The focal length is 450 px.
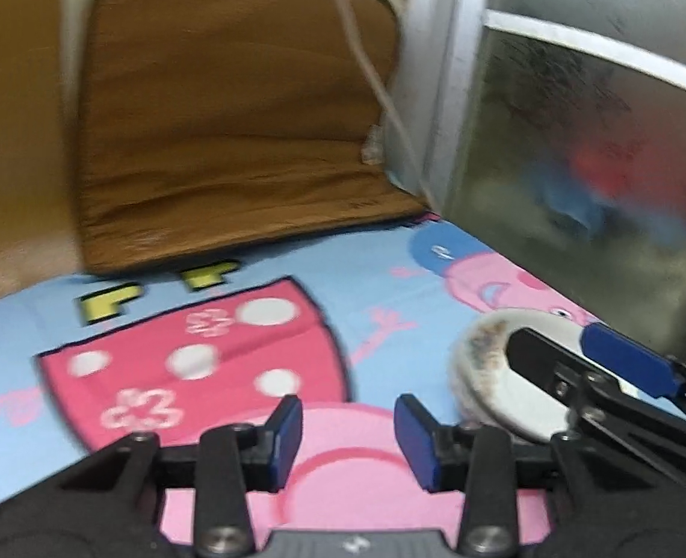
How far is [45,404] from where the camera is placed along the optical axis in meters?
0.216

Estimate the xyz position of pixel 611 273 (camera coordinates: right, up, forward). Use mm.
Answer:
(316, 10, 464)

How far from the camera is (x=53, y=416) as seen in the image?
0.210 metres

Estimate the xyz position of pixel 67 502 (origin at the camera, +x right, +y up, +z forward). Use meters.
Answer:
(-0.048, -0.038, 0.060)

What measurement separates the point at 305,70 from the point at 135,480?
45.5cm

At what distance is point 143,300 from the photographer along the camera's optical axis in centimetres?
31.7

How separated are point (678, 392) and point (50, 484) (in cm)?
22.2

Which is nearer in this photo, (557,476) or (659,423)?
(557,476)

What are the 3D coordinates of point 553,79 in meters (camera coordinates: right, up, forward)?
(0.240, 0.234, 0.441)

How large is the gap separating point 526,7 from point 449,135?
0.207 metres

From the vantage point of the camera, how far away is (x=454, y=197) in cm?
61.6

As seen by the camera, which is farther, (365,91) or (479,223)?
(479,223)

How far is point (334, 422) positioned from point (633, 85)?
44.1cm

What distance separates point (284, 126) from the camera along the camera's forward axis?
46.9cm

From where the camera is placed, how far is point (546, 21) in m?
0.419

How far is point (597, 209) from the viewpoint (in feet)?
1.489

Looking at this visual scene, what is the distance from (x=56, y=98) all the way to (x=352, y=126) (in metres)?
0.342

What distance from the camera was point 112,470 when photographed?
7.4 cm

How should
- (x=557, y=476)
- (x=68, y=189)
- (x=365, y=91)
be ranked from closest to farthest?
(x=557, y=476), (x=68, y=189), (x=365, y=91)

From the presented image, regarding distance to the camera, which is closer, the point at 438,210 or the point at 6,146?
the point at 6,146

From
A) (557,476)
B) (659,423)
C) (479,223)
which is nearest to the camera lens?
(557,476)

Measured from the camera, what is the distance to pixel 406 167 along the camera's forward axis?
1.973 ft

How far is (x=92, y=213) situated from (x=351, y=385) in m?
0.293
